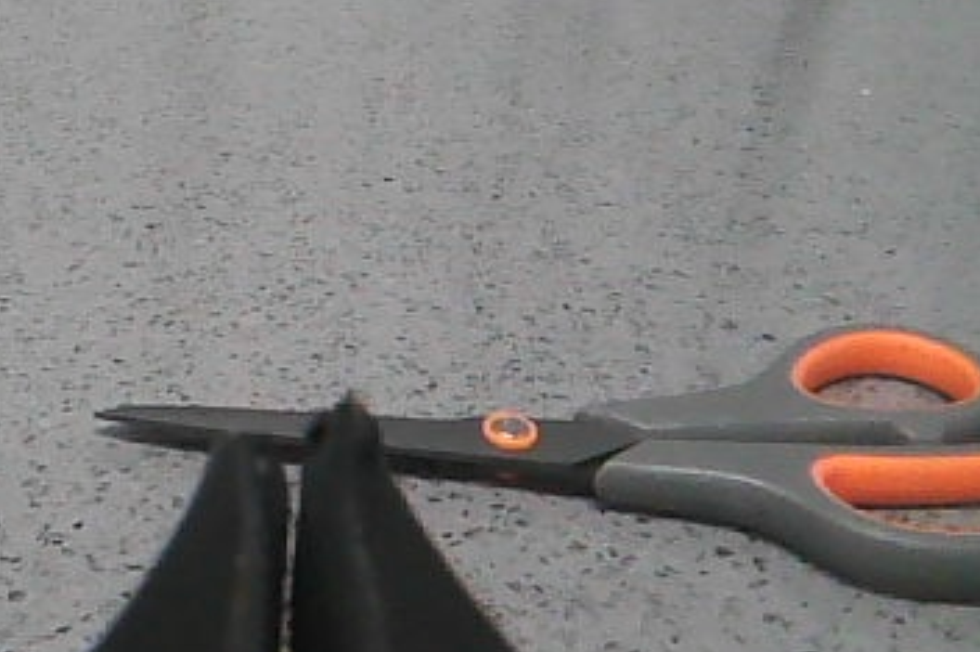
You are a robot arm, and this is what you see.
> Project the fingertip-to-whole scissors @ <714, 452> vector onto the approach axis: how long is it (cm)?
The axial distance from the jaws to the whole scissors @ <714, 452> is 12.6 centimeters.
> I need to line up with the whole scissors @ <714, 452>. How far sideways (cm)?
The left/right displacement of the whole scissors @ <714, 452> relative to the tool tip is 8.1 centimeters right.
